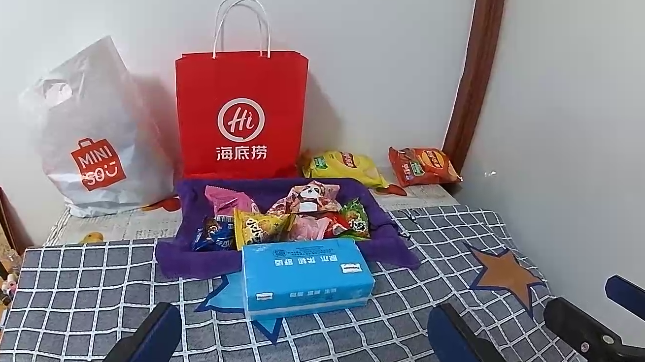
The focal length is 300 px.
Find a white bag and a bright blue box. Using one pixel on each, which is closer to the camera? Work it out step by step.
White bag: pixel (88, 135), depth ≈ 39.4 cm
Bright blue box: pixel (307, 280), depth ≈ 34.8 cm
Compare the depths: 34.8 < 39.4
Answer: bright blue box
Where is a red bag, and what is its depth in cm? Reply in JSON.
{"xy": [240, 114], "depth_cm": 50.9}
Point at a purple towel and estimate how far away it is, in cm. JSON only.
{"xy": [192, 257], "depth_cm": 38.7}
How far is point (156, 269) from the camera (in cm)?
40.2
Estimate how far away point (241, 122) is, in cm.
51.8
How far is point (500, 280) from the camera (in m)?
0.437
